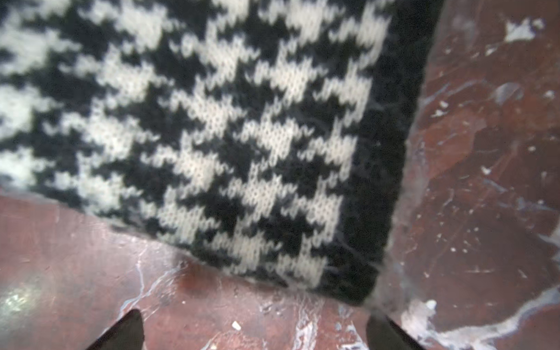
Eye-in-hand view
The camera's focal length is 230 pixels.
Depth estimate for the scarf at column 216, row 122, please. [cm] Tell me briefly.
Along the camera's viewing axis, the scarf at column 216, row 122 is 8.9 cm out.

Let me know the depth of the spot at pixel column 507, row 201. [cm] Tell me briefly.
From the lens, the spot at pixel column 507, row 201 is about 12.1 cm away.

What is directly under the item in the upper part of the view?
A reddish, marble-like surface

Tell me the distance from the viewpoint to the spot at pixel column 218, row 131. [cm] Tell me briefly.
From the lens, the spot at pixel column 218, row 131 is about 9.0 cm away.

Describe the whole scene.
A knitted cloth with a black and white houndstooth pattern and a dark border lies on a shiny reddish-brown surface with pale, marble-like veins. One corner of the cloth points toward the bottom of the view. Two dark tips, probably the gripper's, show at the bottom edge.

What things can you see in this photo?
A black and white knitted cloth, a reddish-brown marbled surface, and dark gripper tips at the bottom edge.

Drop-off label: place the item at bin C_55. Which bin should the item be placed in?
Bin C_55

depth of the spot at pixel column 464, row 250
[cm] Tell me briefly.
Measured from the camera, the spot at pixel column 464, row 250 is 12.2 cm away.

